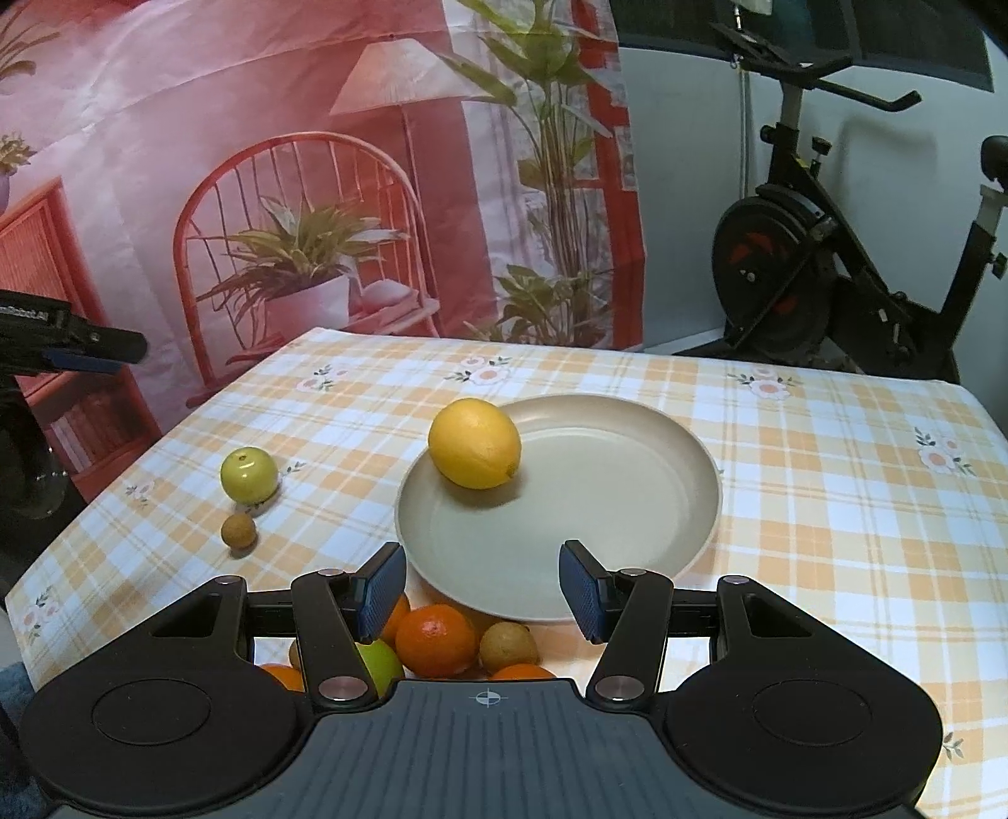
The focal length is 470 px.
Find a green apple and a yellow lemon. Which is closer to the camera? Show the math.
Green apple: pixel (249, 474), depth ≈ 33.2 cm
Yellow lemon: pixel (474, 443), depth ≈ 29.3 cm
Compare the depths: 29.3 < 33.2
Answer: yellow lemon
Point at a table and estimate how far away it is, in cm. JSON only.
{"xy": [819, 504], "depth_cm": 24.6}
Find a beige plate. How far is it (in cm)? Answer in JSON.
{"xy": [630, 504], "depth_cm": 28.0}
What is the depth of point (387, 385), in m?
0.481
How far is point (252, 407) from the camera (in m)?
0.500
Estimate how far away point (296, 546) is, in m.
0.306
